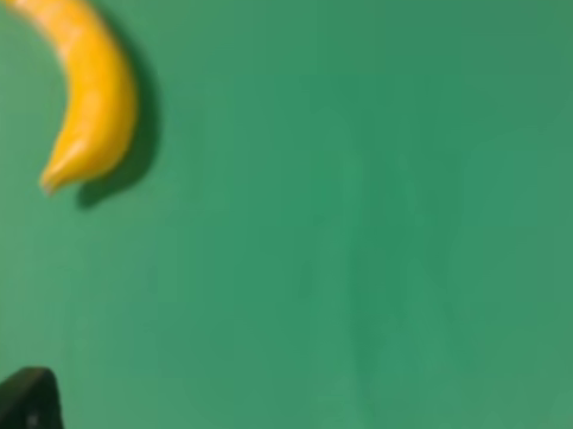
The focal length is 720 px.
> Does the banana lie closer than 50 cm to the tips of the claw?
yes
